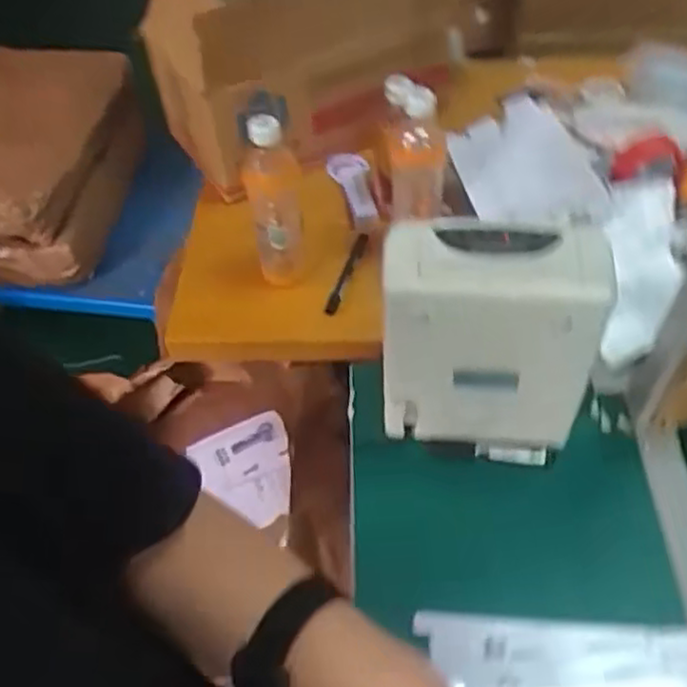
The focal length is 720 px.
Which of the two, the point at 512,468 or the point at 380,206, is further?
the point at 380,206

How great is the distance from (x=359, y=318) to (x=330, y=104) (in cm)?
34.6

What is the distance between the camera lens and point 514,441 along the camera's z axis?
74.9 centimetres

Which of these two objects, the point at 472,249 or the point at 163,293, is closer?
the point at 472,249

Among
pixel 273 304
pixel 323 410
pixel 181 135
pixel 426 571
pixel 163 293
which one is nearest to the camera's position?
pixel 426 571

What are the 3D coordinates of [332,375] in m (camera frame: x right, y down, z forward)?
(-0.022, 0.063, 1.433)

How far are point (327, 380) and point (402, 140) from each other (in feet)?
2.195

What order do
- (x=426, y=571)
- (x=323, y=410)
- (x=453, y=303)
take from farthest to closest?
(x=323, y=410) > (x=426, y=571) > (x=453, y=303)

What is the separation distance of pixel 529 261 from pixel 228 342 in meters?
0.417

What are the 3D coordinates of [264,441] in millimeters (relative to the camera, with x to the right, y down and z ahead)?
(-147, 185, 1359)

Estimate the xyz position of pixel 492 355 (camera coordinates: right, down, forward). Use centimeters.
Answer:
(13.2, 1.1, 64.2)

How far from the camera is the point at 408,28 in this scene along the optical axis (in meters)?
1.083

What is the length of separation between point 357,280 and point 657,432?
1.250 feet

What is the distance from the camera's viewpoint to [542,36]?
71.58 inches

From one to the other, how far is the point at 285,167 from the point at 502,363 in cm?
32.0

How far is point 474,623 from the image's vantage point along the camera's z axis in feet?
2.136

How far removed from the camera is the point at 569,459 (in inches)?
29.48

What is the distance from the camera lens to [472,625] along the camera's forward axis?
65.0cm

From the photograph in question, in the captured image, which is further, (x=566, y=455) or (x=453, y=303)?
(x=566, y=455)

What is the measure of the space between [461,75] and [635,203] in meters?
0.484

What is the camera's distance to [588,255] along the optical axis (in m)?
0.594

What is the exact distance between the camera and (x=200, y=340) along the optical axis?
88.6 centimetres

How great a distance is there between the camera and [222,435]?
1.386 metres
